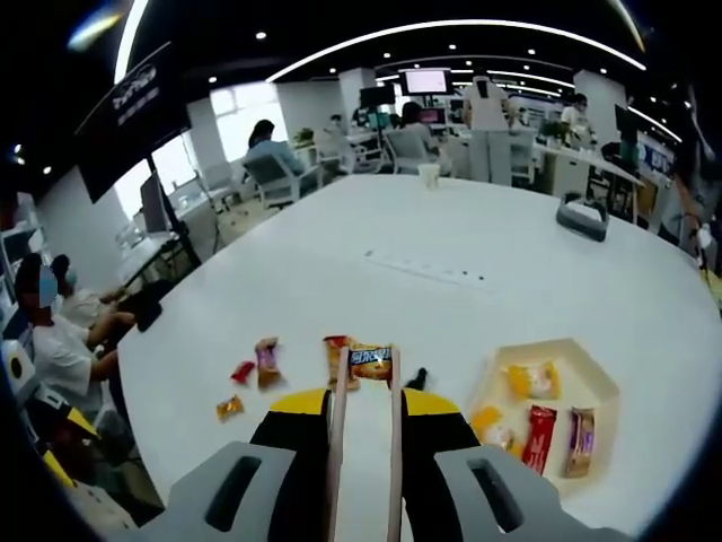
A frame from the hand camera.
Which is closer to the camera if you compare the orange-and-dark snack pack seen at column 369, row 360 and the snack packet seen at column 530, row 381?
the orange-and-dark snack pack
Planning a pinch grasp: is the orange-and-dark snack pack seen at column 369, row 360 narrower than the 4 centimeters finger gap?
yes
